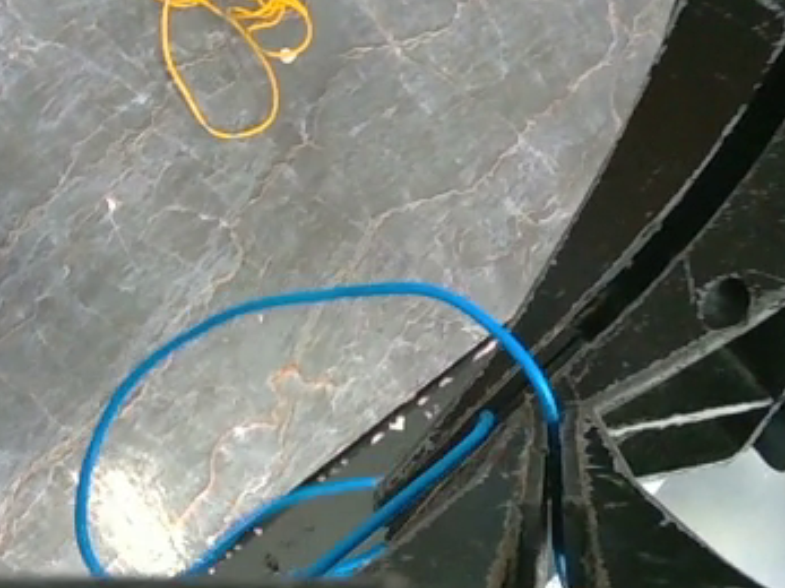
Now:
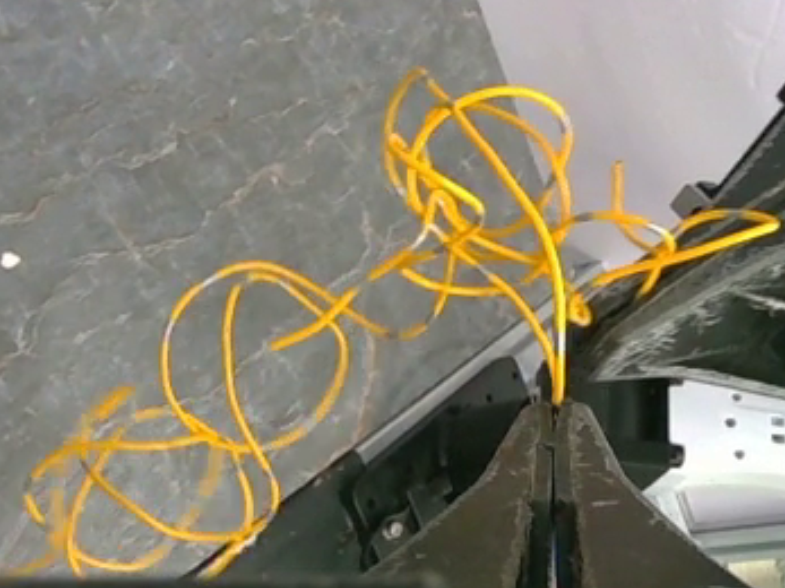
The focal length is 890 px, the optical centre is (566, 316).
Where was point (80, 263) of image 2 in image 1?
[348, 58]
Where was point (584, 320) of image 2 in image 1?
moved
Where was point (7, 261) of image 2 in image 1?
[286, 56]
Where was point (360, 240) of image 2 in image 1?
[607, 31]
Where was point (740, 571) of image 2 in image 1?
out of view
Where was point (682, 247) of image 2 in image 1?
moved
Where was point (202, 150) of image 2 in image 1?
out of view
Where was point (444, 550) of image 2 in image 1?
on the gripper
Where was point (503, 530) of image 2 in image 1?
on the gripper
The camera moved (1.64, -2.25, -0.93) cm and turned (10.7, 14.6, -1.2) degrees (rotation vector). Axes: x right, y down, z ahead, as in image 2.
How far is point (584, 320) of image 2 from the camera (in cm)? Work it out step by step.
Same point in image 1: it moved, so can't triangulate
Depth by eye ≈ 18.1 cm
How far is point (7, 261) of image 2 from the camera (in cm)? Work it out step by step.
Same point in image 1: (286, 56)
Lens distortion: small
Corrected for the turn = (286, 56) rotated by (-10.7, -14.6, 1.2) degrees = (30, 201)
Shift in y = 201 - 261 = -60 px
Pixels from centre = 201 - 316 = -115 px
Depth = (focal length · move down - pixels from centre · move ahead) / shift = (890 · (-2.25) - (-115) · (-0.93)) / (-60) = (-2002.5 - 106.95) / (-60) = -2109.45 / (-60) = 35.2 cm
